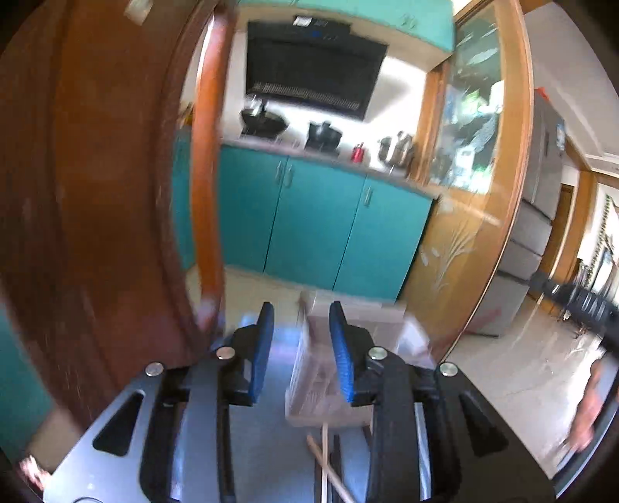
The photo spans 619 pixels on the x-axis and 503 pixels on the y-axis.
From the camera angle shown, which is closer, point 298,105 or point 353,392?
point 353,392

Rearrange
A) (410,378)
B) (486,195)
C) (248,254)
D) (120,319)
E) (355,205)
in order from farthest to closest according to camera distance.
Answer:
(248,254)
(355,205)
(486,195)
(120,319)
(410,378)

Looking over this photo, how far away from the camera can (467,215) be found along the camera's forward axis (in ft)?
2.955

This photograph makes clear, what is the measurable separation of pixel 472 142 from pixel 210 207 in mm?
1266

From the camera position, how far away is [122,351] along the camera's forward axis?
0.117 meters

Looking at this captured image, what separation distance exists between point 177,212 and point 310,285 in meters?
0.870

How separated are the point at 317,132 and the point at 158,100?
1.362 m

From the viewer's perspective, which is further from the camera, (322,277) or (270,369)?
(322,277)

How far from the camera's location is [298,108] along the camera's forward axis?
1.525 meters

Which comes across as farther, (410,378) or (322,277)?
(322,277)

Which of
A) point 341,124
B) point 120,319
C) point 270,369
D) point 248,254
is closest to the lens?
point 120,319

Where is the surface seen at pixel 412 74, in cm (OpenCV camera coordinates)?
(91.1, -140.7, 136.6)

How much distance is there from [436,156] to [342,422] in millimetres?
1574

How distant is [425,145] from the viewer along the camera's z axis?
143.3 cm

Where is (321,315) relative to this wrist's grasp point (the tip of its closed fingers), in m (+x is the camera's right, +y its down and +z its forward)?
(0.026, 0.044, 0.143)

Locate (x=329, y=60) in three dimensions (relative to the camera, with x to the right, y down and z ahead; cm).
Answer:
(19.1, -122.0, 116.9)

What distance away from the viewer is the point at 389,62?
4.439 feet

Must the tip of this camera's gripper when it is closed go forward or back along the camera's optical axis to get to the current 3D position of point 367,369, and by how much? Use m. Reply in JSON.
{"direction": "back", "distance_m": 0.058}

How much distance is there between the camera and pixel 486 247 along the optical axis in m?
0.727

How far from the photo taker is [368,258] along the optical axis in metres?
1.355

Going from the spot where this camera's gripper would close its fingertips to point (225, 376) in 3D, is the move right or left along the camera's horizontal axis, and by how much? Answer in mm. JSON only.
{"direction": "left", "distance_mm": 24}

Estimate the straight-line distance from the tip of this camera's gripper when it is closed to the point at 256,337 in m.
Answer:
0.043

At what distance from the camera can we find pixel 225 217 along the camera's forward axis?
4.330 ft

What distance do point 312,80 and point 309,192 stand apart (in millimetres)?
855

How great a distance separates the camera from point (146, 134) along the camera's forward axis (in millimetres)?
132

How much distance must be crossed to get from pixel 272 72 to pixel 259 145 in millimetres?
686

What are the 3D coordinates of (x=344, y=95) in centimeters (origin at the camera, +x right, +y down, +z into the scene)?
(31.1, -106.8, 138.2)
